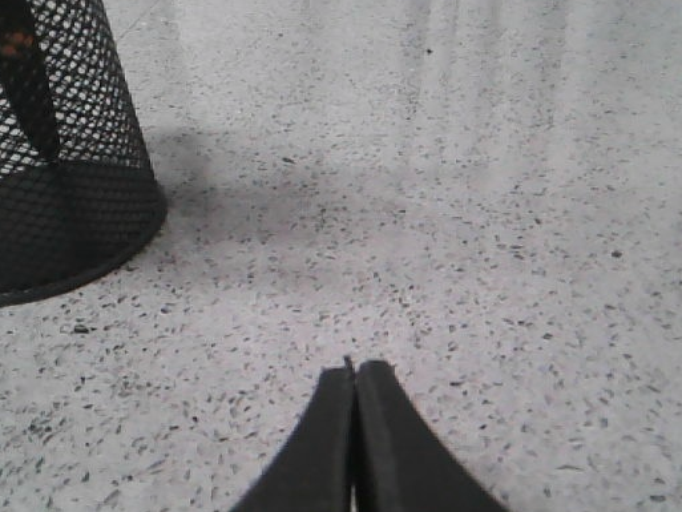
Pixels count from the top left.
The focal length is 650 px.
Of the scissors at pixel (27, 73) and the point at (500, 228), the one sitting further away is the point at (500, 228).
Of the point at (364, 373) and the point at (126, 128), the one sitting further away is the point at (126, 128).
Of the point at (88, 200) and the point at (271, 105), the one sitting further away is the point at (271, 105).
The estimated depth of the point at (485, 254) from the camera is 208 mm.
The depth of the point at (128, 319) is 197 mm.
Taking depth into account, the scissors at pixel (27, 73) and the point at (364, 373) are 136 mm apart.
